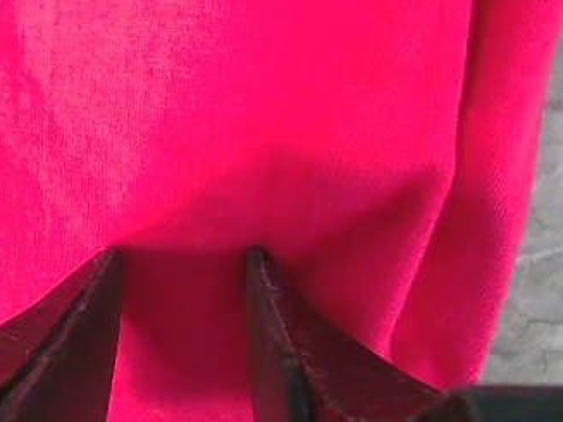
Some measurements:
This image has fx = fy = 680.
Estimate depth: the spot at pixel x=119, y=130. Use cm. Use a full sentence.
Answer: The distance from the camera to the spot at pixel x=119, y=130 is 13.7 cm.
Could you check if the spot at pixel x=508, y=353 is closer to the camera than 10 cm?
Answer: no
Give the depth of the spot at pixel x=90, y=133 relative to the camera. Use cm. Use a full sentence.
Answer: The z-distance from the camera to the spot at pixel x=90, y=133 is 13.7 cm.
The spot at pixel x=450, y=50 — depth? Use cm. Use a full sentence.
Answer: Measured from the camera, the spot at pixel x=450, y=50 is 12.7 cm away.
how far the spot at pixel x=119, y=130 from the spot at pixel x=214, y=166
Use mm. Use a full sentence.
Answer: The estimated distance from the spot at pixel x=214, y=166 to the spot at pixel x=119, y=130 is 21 mm.
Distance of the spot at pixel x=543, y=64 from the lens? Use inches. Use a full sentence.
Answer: The range from the camera to the spot at pixel x=543, y=64 is 5.0 in.
